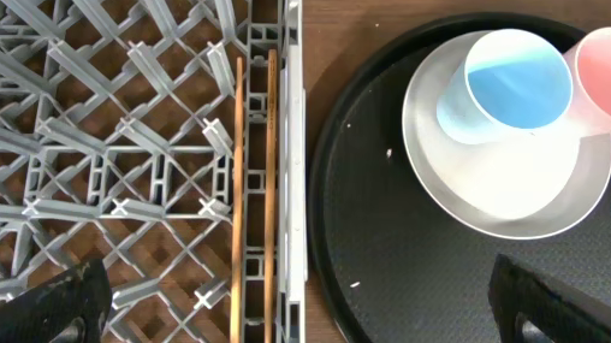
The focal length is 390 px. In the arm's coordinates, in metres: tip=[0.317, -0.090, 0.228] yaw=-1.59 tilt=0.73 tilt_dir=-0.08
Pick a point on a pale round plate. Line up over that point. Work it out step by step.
Pale round plate: pixel (520, 187)
Spot straight below the gripper: (289, 261)
Gap right in the picture ≈ 0.205 m
Gap up in the picture ≈ 0.060 m
Picture right, in the arm's axes = (cos(yaw), sin(yaw)) = (cos(-1.59), sin(-1.59)) = (-0.019, -1.000)
Picture up, in the arm's axes = (-sin(yaw), cos(yaw)) = (1.000, -0.019)
Move = gap right * picture right + gap up * picture up = 0.205 * (-0.019, -1.000) + 0.060 * (1.000, -0.019) = (0.056, -0.206) m
Goal = tip + move = (0.317, -0.090) + (0.056, -0.206) = (0.373, -0.296) m
Length of the move = sqrt(0.056^2 + (-0.206)^2) = 0.213 m
Lined up to begin with (within 0.02 m)? 0.213 >= 0.02, so no
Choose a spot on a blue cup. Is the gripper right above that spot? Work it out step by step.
Blue cup: pixel (506, 96)
Spot straight below the gripper: (289, 261)
Gap right in the picture ≈ 0.172 m
Gap up in the picture ≈ 0.123 m
Picture right, in the arm's axes = (cos(yaw), sin(yaw)) = (cos(-1.59), sin(-1.59)) = (-0.019, -1.000)
Picture up, in the arm's axes = (-sin(yaw), cos(yaw)) = (1.000, -0.019)
Move = gap right * picture right + gap up * picture up = 0.172 * (-0.019, -1.000) + 0.123 * (1.000, -0.019) = (0.120, -0.174) m
Goal = tip + move = (0.317, -0.090) + (0.120, -0.174) = (0.437, -0.264) m
Length of the move = sqrt(0.120^2 + (-0.174)^2) = 0.211 m
Lined up (within 0.02 m)? 0.211 >= 0.02, so no
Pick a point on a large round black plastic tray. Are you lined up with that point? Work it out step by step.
Large round black plastic tray: pixel (404, 262)
Spot straight below the gripper: (289, 261)
Gap right in the picture ≈ 0.098 m
Gap up in the picture ≈ -0.004 m
Picture right, in the arm's axes = (cos(yaw), sin(yaw)) = (cos(-1.59), sin(-1.59)) = (-0.019, -1.000)
Picture up, in the arm's axes = (-sin(yaw), cos(yaw)) = (1.000, -0.019)
Move = gap right * picture right + gap up * picture up = 0.098 * (-0.019, -1.000) + (-0.004) * (1.000, -0.019) = (-0.006, -0.098) m
Goal = tip + move = (0.317, -0.090) + (-0.006, -0.098) = (0.311, -0.188) m
Length of the move = sqrt((-0.006)^2 + (-0.098)^2) = 0.098 m
Lined up (within 0.02 m)? 0.098 >= 0.02, so no
